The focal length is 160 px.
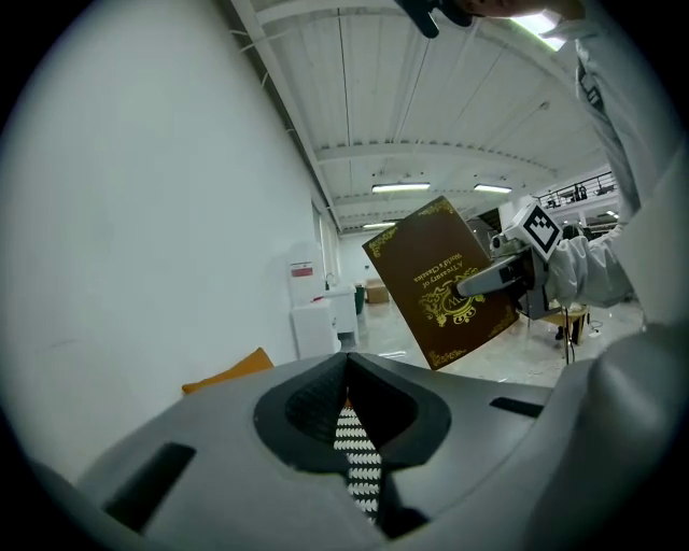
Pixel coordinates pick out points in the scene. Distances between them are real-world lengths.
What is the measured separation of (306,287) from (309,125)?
6.308 feet

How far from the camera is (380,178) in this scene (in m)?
2.96

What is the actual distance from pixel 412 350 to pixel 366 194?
136.02 inches

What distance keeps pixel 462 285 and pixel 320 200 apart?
351.0cm

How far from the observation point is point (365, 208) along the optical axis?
164.14 inches

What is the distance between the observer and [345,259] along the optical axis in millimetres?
4852

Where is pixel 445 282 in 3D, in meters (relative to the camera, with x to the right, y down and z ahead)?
(0.145, 0.010, 0.212)

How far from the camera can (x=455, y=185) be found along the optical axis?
322.0cm

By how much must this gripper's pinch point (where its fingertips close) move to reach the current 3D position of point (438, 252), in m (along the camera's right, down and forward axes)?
(0.131, -0.088, 0.107)

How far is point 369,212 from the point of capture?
4378mm

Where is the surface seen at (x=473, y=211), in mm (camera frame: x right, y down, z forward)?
(4043, -2014, 4123)

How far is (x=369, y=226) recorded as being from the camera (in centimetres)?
449.3

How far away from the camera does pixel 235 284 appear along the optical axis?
65.4 cm

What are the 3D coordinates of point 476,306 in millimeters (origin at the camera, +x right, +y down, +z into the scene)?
(188, 43, 193)

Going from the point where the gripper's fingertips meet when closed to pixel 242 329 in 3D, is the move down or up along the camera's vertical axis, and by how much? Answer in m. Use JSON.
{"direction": "down", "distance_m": 0.194}

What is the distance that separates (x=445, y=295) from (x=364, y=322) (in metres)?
3.06

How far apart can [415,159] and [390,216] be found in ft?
6.95

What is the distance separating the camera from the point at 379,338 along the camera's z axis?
7.767 ft

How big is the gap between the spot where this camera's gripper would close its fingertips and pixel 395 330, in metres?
2.71

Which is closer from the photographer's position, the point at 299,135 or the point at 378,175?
the point at 299,135

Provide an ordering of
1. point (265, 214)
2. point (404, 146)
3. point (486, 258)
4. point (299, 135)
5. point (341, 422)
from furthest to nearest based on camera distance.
1. point (404, 146)
2. point (299, 135)
3. point (265, 214)
4. point (341, 422)
5. point (486, 258)

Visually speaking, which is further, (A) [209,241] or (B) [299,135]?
(B) [299,135]

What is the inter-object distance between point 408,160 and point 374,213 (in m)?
2.08

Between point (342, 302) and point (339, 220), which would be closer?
point (342, 302)

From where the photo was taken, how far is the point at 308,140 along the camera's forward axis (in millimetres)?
1579

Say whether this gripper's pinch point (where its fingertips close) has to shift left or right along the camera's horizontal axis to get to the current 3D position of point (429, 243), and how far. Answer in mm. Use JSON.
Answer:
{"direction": "right", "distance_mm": 118}

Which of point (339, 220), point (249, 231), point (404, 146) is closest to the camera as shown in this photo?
point (249, 231)
